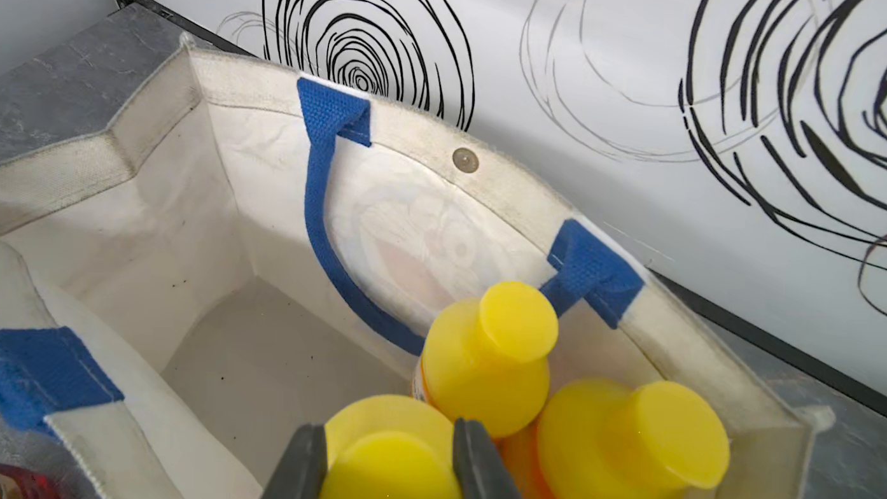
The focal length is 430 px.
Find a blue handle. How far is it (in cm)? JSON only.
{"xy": [596, 275], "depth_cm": 17.2}
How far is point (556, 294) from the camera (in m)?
0.189
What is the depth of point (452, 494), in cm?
8.2
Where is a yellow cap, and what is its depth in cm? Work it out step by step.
Location: (520, 325)
Opposite edges: (518, 282), (518, 363)
Size in pixels = 363 - 282 = 81 px
True size ~ 2.7 cm
Distance = focal length * true size / size in pixels = 430 * 2.7 / 81 = 14.3 cm
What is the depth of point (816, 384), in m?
0.386
